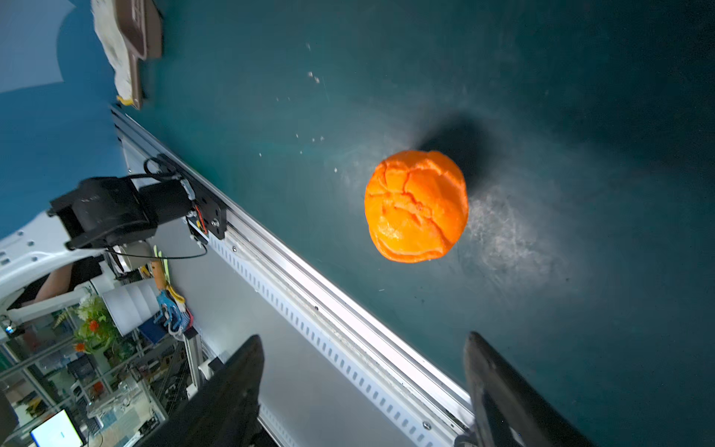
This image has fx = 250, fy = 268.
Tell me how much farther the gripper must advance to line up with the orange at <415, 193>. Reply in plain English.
Along the gripper's pointing direction, the orange at <415, 193> lies ahead of the fingertips by 0.07 m.
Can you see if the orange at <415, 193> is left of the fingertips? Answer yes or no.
No
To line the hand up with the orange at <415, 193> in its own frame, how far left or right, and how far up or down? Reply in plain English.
In the tool frame, pointing the fingers straight at the orange at <415, 193> calls for a shift of 0.03 m right and 0.03 m up.
